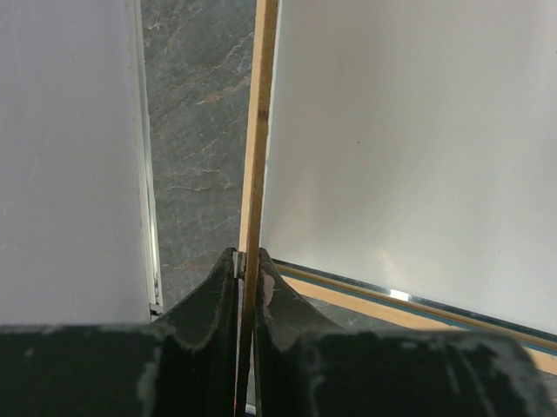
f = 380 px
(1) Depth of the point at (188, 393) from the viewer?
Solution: I'd estimate 0.042 m.
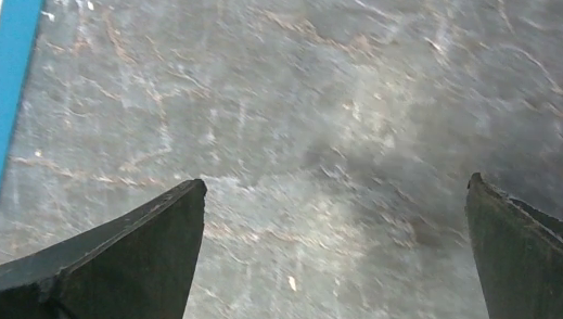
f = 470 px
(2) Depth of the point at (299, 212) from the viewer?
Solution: I'd estimate 0.185 m.
